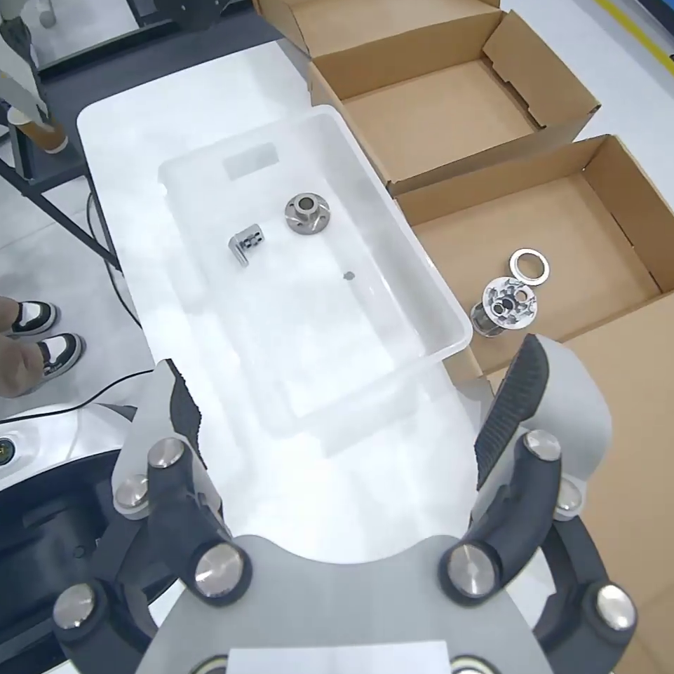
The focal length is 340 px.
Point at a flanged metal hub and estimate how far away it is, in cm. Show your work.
Location: (306, 212)
Edge pixels: (285, 213), (329, 213)
Span in the image = 329 − 285 = 44 px
Actual span ≈ 5.5 cm
Distance from the camera = focal length × actual span ÷ span in the image = 340 × 5.5 ÷ 44 = 42.5 cm
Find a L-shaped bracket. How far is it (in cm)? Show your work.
Location: (245, 245)
Edge pixels: (234, 255), (262, 234)
Span in the image = √((262 − 234)² + (255 − 234)²) = 35 px
Actual span ≈ 4.1 cm
Distance from the camera = focal length × actual span ÷ span in the image = 340 × 4.1 ÷ 35 = 39.8 cm
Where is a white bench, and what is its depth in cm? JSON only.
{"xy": [121, 165], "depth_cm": 44.4}
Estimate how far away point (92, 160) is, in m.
0.447
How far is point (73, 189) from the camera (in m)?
1.190
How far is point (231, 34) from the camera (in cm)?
92.4
